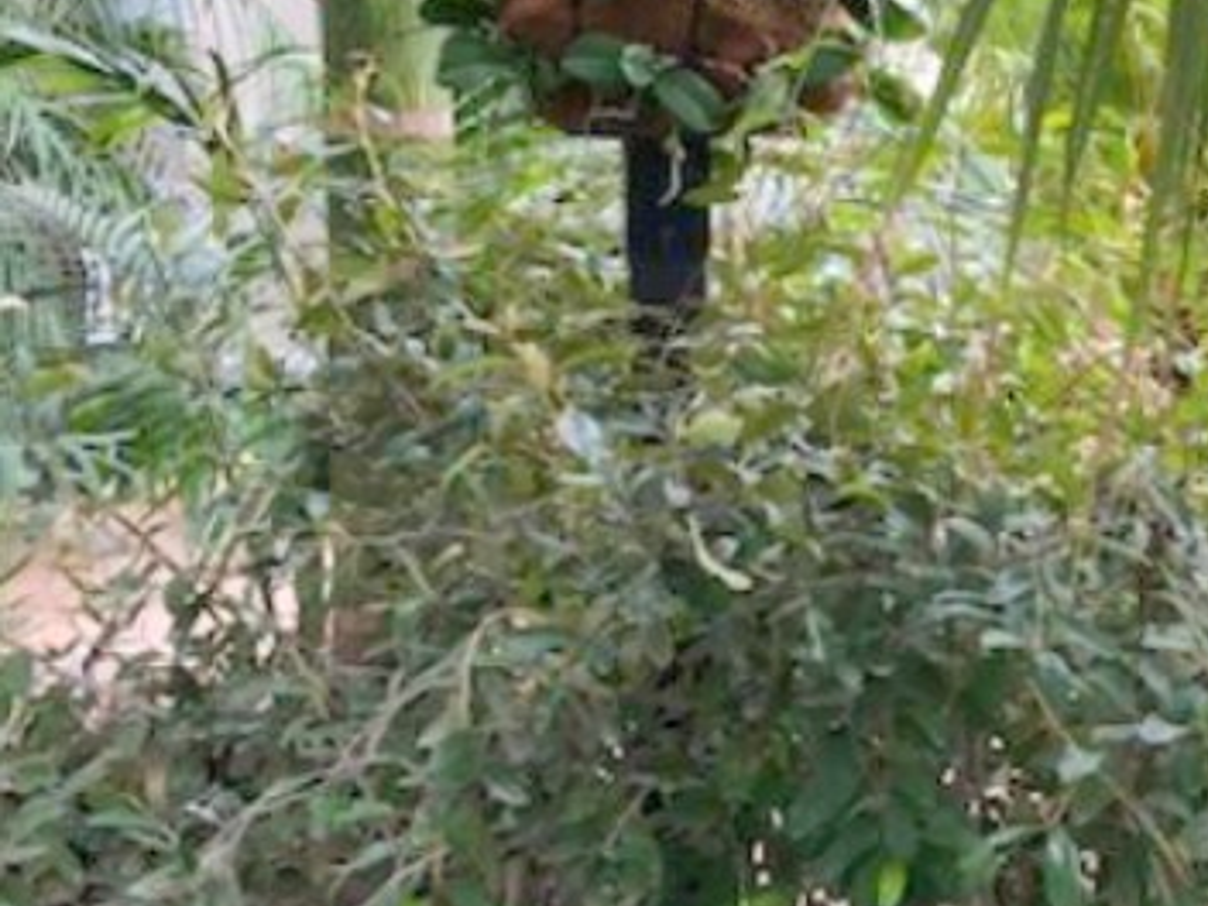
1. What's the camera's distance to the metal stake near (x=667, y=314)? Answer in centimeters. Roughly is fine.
roughly 391 cm
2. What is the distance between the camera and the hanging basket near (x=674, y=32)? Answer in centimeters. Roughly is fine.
roughly 380 cm
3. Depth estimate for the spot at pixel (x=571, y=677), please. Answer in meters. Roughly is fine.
roughly 3.54 m
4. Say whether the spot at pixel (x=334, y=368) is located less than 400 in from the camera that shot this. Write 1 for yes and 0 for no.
1
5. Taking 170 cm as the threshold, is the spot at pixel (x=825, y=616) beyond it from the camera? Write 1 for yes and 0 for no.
1
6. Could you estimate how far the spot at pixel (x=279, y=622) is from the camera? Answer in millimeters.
roughly 4044 mm
